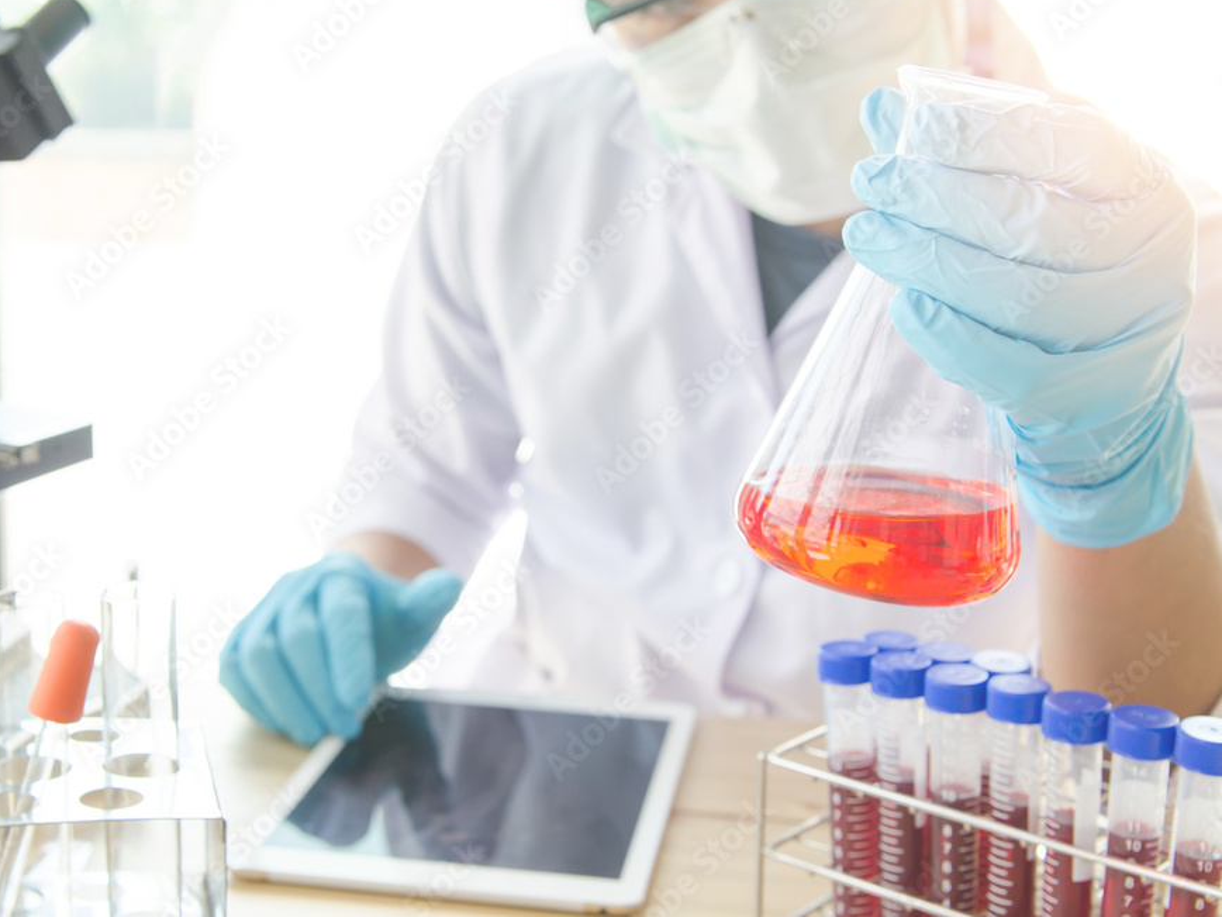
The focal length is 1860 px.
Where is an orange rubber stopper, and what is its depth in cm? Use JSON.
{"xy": [65, 674], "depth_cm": 57.2}
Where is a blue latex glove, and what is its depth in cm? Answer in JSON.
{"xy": [1043, 296], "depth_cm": 61.3}
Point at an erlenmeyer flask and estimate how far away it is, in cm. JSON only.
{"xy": [886, 443], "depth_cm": 60.2}
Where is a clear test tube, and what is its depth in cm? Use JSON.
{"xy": [140, 679], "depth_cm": 65.1}
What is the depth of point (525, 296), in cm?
105.3
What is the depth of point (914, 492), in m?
0.592
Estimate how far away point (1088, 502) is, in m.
0.685
